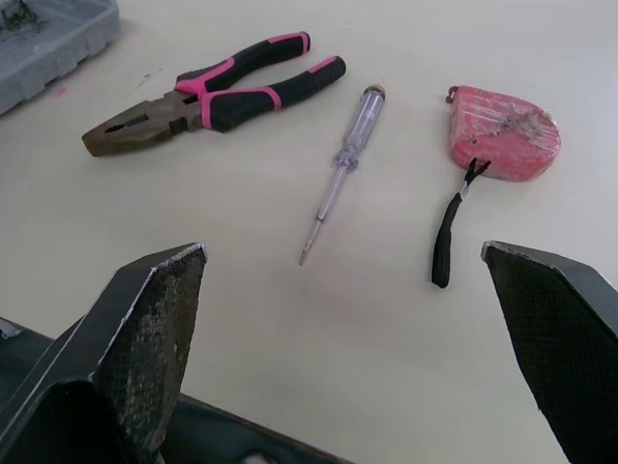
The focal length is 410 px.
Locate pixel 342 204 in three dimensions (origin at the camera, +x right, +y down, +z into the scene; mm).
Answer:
(16, -13, 195)

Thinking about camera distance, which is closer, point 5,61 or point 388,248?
point 388,248

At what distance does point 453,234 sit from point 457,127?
67mm

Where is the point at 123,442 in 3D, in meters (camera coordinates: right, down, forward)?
(-0.028, 0.031, 0.060)

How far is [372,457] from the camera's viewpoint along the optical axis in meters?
0.130

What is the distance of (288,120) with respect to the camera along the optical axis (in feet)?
0.755

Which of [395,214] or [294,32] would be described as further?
[294,32]

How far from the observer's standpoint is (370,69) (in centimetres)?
26.7

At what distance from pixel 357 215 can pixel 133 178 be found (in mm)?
111

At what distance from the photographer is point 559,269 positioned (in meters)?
0.074

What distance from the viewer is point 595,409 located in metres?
0.064

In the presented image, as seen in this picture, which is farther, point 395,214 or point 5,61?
point 5,61

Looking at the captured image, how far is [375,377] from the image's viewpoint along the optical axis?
145 millimetres

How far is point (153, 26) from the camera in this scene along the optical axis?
27.9 cm

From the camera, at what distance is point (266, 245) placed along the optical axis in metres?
0.178

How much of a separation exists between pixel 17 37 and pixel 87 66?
1.97 inches

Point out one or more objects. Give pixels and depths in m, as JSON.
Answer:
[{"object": "screwdriver", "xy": [339, 171], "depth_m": 0.208}]

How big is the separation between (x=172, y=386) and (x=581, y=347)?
72 millimetres
